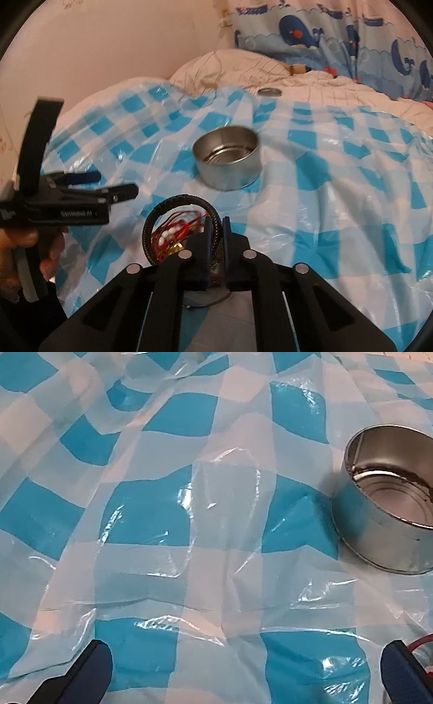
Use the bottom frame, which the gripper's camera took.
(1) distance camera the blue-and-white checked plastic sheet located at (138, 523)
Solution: ~20.1cm
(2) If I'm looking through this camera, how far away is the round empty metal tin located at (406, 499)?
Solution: ~22.6cm
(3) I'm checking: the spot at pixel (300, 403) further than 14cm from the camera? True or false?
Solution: true
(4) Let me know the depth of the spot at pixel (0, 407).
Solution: ~22.1cm
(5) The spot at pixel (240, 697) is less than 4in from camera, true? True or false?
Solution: false
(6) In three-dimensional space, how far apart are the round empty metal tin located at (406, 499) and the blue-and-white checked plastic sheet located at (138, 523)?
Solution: ~19.5cm
